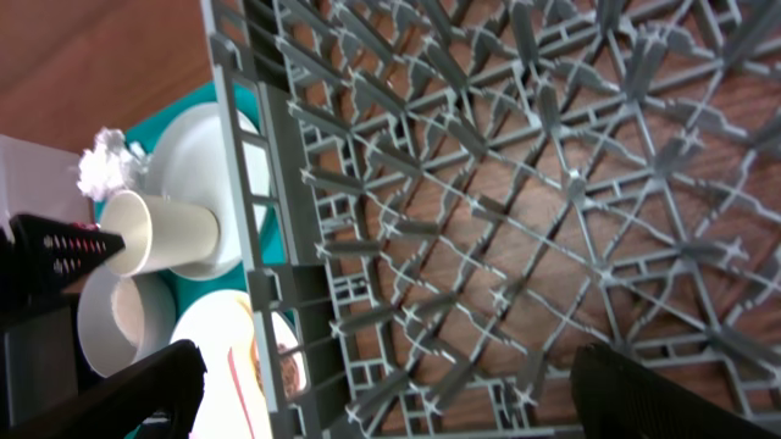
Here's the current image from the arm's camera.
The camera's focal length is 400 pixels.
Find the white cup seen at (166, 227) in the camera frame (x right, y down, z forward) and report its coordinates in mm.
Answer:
(-197, 9, 351)
